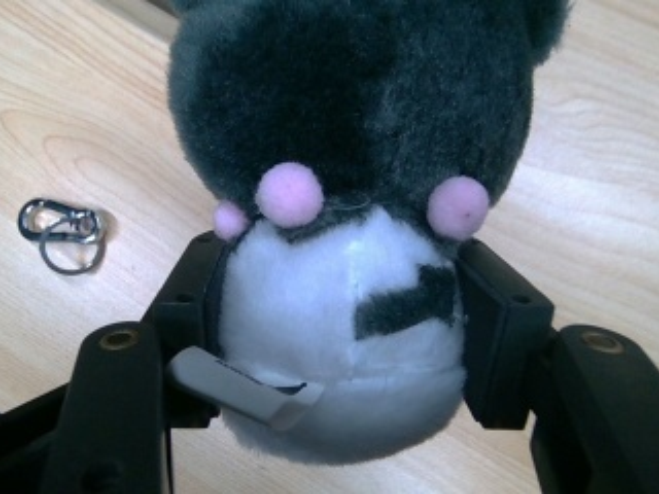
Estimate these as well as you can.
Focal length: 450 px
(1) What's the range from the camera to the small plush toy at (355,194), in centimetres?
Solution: 6.6 centimeters from the camera.
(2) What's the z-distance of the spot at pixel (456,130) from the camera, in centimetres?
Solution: About 6.5 centimeters from the camera.
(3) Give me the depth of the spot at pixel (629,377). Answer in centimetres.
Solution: About 6.2 centimeters.
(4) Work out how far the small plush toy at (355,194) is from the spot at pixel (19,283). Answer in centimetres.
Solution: Close to 23.6 centimeters.
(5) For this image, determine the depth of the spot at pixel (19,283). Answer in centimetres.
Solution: That's 22.7 centimeters.
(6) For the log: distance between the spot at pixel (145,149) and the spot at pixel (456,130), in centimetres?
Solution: It's about 20.3 centimeters.
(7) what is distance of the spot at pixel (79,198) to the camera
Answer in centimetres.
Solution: The depth is 22.8 centimeters.
